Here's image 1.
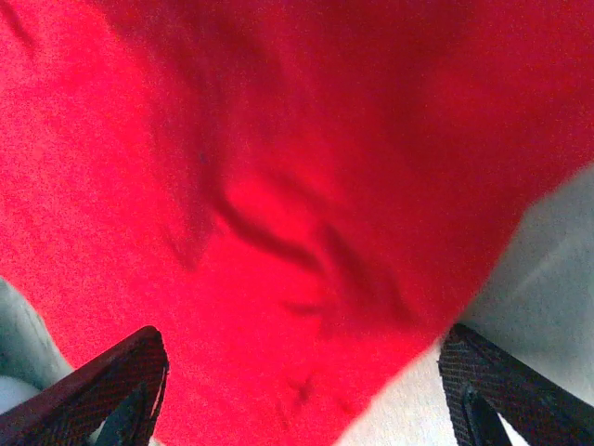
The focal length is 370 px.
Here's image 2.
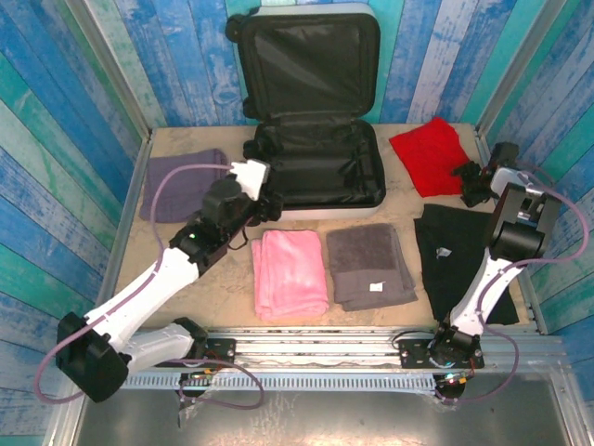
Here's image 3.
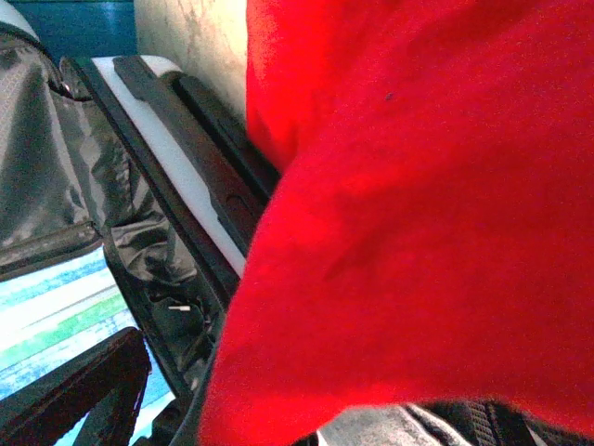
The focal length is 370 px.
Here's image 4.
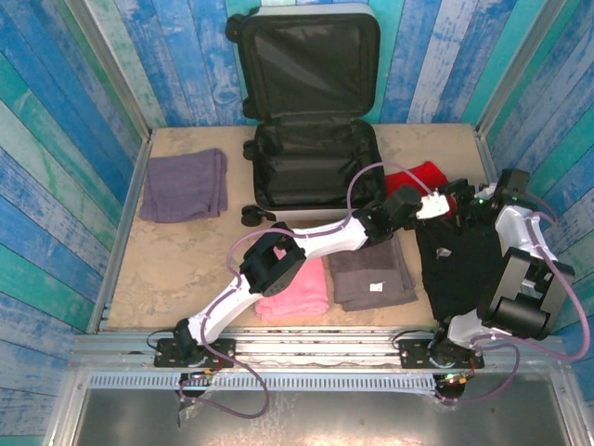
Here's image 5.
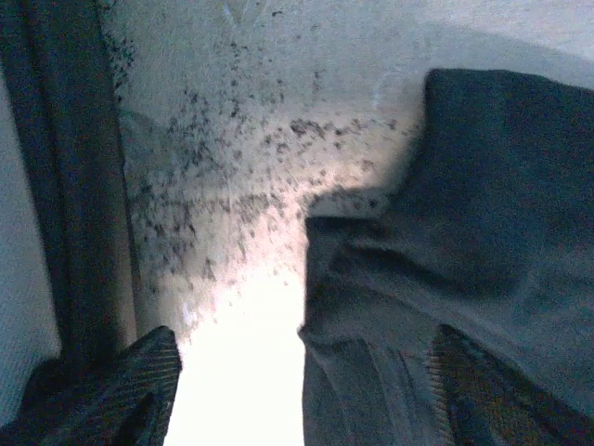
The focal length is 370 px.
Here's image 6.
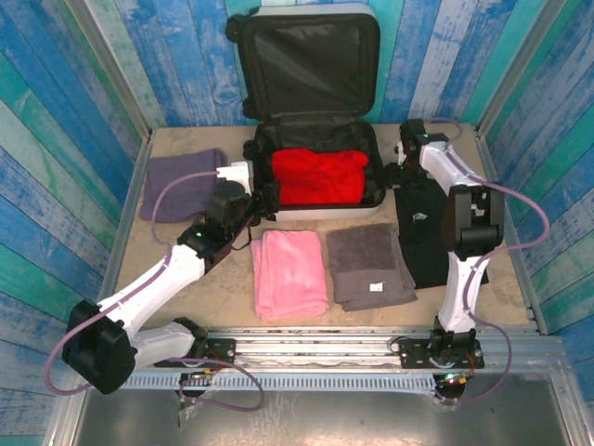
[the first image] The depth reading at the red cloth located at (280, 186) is 9.9 centimeters.
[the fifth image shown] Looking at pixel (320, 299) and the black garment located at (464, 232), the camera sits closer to the black garment located at (464, 232).
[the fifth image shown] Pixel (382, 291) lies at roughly 13.2 centimeters from the camera.
